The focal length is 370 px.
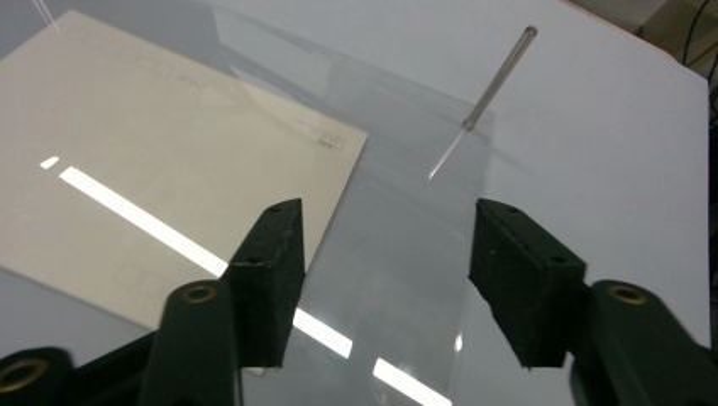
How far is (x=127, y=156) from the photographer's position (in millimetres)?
169

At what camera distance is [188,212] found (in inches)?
6.42

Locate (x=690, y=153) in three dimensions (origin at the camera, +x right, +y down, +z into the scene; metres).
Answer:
(0.239, -0.036, 0.263)

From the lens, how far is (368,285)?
0.17 metres

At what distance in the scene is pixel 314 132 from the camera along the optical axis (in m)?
0.20

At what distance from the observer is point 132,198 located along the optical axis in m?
0.16

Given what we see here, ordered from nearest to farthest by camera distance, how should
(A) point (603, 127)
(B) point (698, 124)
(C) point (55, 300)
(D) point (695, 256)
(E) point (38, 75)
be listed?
(C) point (55, 300) < (E) point (38, 75) < (D) point (695, 256) < (A) point (603, 127) < (B) point (698, 124)

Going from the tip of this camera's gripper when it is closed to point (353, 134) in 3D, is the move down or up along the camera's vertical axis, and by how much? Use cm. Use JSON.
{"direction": "up", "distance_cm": 4.4}

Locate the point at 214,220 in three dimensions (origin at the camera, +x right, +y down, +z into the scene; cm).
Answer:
(-6.4, 0.8, 16.3)

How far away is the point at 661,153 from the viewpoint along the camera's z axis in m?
0.26

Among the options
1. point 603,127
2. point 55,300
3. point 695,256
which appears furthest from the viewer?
point 603,127

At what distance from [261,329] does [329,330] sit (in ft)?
0.28

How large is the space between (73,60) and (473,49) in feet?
0.81

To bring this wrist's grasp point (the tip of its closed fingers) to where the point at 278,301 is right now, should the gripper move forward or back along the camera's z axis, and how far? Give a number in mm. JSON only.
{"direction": "back", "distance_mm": 38}

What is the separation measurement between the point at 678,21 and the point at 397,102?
1.71 meters

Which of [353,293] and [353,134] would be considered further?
[353,134]

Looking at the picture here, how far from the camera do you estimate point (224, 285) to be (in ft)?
0.22

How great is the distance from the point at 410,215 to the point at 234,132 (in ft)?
0.33

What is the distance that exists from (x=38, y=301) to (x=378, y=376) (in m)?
0.13

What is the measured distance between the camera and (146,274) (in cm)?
14.7

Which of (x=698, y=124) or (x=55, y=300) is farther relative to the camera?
(x=698, y=124)

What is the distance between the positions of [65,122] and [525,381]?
0.786 ft

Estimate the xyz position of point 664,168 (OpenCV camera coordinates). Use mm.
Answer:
(209, -23, 249)

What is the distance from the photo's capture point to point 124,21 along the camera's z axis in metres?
0.21

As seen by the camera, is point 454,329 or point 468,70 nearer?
point 454,329

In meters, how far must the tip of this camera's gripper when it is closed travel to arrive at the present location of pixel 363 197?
0.07

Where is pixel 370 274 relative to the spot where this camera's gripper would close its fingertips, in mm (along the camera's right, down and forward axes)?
(-4, 26, 55)
